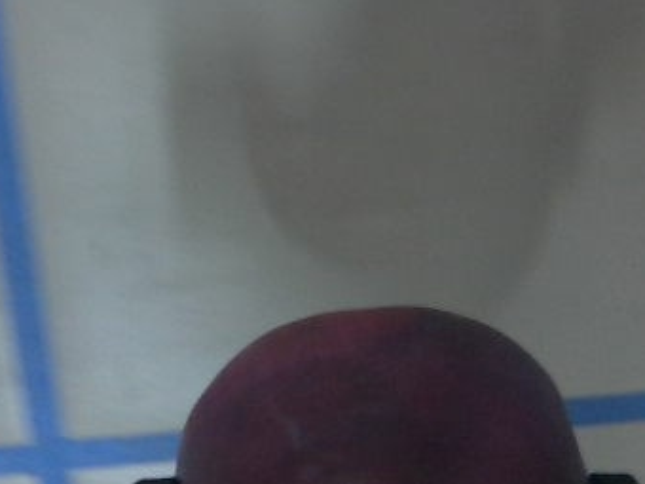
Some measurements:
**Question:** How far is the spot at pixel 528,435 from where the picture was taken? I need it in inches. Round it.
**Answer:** 6 in

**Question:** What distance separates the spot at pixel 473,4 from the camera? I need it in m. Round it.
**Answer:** 0.21 m

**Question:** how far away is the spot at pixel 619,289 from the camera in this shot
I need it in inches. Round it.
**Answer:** 10 in

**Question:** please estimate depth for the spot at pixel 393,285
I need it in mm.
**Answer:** 240 mm

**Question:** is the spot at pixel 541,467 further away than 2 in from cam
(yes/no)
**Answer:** yes

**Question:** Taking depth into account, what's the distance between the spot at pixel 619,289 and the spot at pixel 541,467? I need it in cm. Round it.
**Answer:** 11 cm

